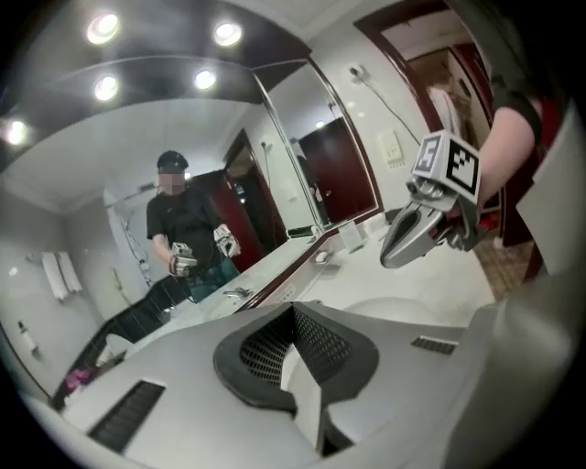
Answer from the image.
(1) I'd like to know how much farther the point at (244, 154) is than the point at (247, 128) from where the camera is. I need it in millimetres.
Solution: 215 millimeters.
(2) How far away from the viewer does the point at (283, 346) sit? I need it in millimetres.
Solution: 91 millimeters or so.
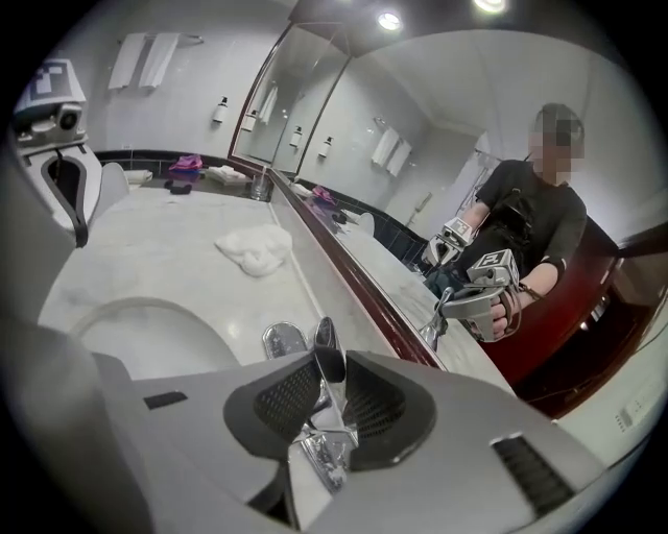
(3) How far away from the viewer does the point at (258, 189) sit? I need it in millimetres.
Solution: 677 millimeters or so.
